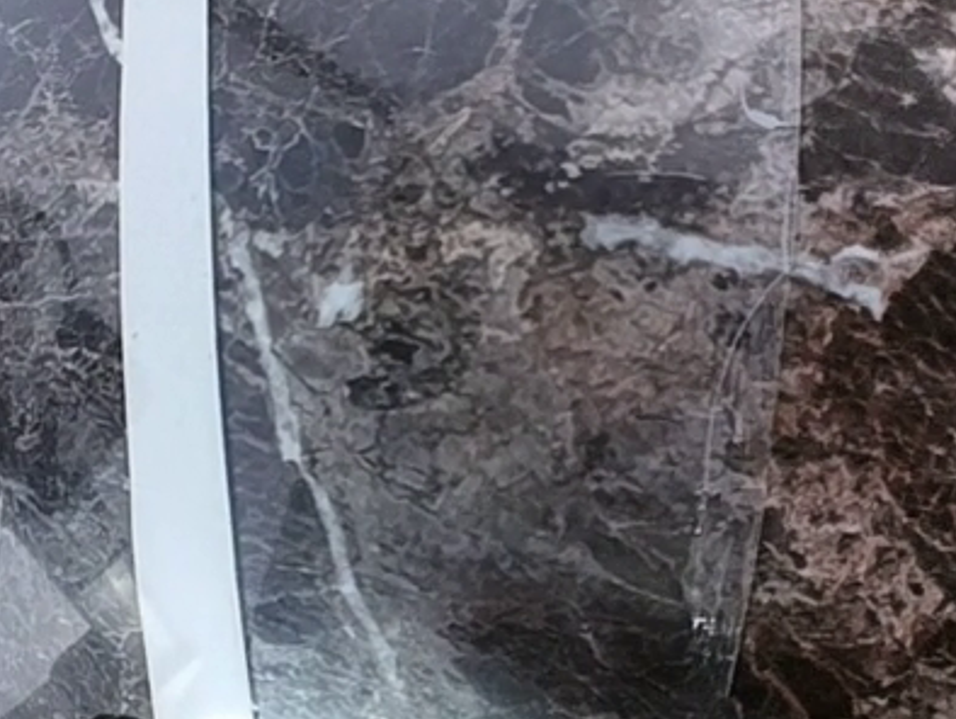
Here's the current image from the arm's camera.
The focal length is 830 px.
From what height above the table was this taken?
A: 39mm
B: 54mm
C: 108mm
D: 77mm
C
